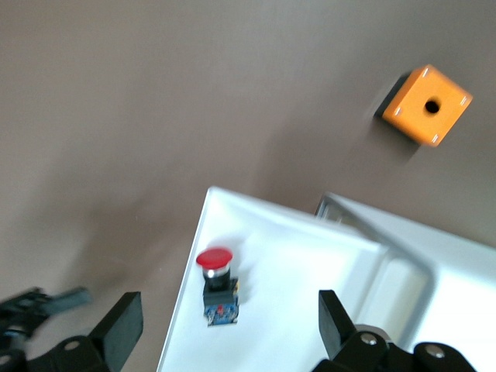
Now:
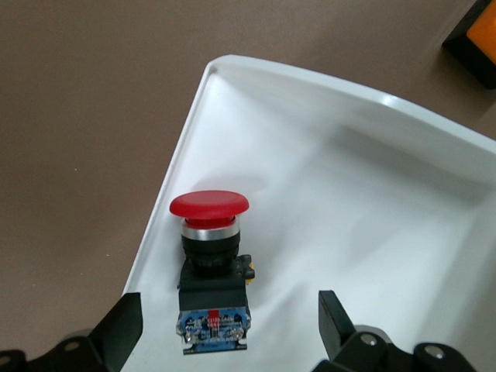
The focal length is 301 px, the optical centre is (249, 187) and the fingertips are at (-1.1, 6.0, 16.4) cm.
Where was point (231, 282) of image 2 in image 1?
[227, 292]
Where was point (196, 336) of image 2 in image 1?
[213, 317]
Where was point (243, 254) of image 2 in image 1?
[233, 277]
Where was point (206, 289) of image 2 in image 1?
[216, 297]
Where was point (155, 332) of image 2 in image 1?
[194, 316]
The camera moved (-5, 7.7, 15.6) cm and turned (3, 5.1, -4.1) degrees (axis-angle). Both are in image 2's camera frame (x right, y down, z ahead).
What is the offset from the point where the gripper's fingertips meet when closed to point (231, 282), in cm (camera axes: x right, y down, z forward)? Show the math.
In image 1: (227, 292)
Lens distortion: small
With the camera's turn undone = (227, 292) rotated by (-3, -5.1, 4.1) degrees = (191, 308)
Disparity in x = 191 − 231 = -40 px
Pixels from centre = 191 − 249 = -58 px
Depth = (focal length × move right − pixels from centre × move ahead) ÷ disparity = (301 × (-5) − (-58) × 15.6) ÷ (-40) = (-1505 − (-904.8)) ÷ (-40) = -600.2 ÷ (-40) = 15.0 cm
Right of the camera = (x − centre x) × depth ÷ focal length = (231 − 249) × 15.0 ÷ 301 = -0.9 cm
Down from the camera = (y − centre y) × depth ÷ focal length = (282 − 187) × 15.0 ÷ 301 = 4.7 cm
From the fingertips = (right, down, depth) − fingertips = (-0.9, 4.7, 15.0) − (-1.1, 6.0, 16.4) = (0.2, -1.3, -1.4) cm
Would the fingertips close on that exact spot? maybe
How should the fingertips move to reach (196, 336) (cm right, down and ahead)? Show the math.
In image 1: (213, 317)
Lens distortion: small
With the camera's turn undone = (213, 317) rotated by (-3, -5.1, 4.1) degrees = (174, 334)
Disparity in x = 174 − 196 = -22 px
Pixels from centre = 174 − 249 = -75 px
Depth = (focal length × move right − pixels from centre × move ahead) ÷ disparity = (301 × (-5) − (-75) × 15.6) ÷ (-22) = (-1505 − (-1170)) ÷ (-22) = -335 ÷ (-22) = 15.2 cm
Right of the camera = (x − centre x) × depth ÷ focal length = (196 − 249) × 15.2 ÷ 301 = -2.7 cm
Down from the camera = (y − centre y) × depth ÷ focal length = (336 − 187) × 15.2 ÷ 301 = 7.5 cm
From the fingertips = (right, down, depth) − fingertips = (-2.7, 7.5, 15.2) − (-1.1, 6.0, 16.4) = (-1.6, 1.5, -1.2) cm
Would the fingertips close on that exact spot? maybe
